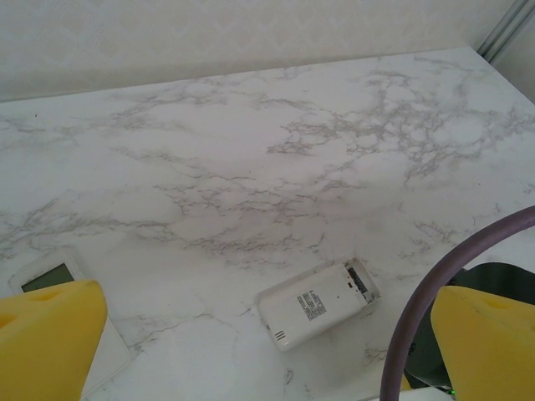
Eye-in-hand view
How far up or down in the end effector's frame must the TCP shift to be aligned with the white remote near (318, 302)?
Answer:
down by 0.178 m
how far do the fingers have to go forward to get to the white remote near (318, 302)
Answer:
0.166 m
